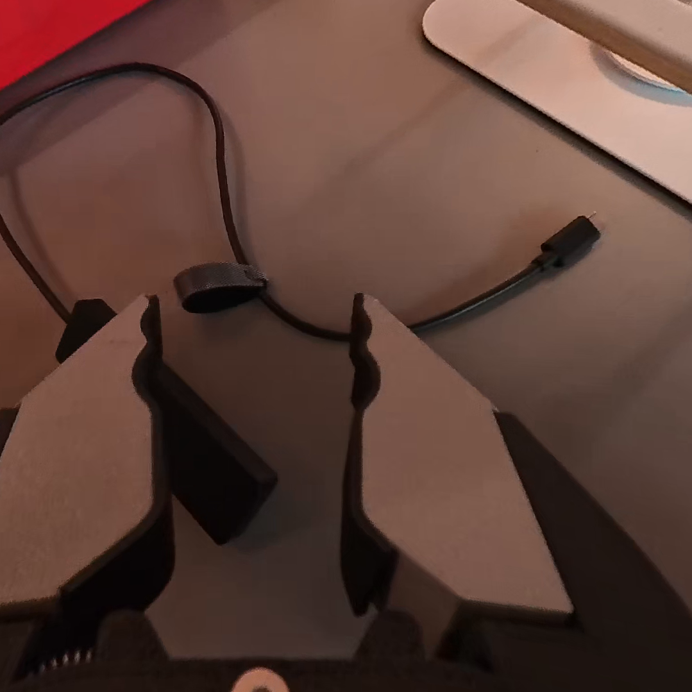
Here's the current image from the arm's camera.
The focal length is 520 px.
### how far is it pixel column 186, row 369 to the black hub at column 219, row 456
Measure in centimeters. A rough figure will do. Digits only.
5

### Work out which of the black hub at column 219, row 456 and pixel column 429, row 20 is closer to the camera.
black hub at column 219, row 456

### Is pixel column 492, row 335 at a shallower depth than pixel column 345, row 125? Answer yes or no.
Yes.

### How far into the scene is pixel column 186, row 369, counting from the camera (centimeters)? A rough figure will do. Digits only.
21

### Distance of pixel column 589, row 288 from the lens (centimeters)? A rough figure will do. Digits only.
23

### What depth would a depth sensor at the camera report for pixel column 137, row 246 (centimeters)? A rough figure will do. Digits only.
24

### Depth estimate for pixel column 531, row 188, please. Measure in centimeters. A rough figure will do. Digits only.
25

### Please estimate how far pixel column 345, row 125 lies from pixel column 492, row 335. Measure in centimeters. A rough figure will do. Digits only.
14

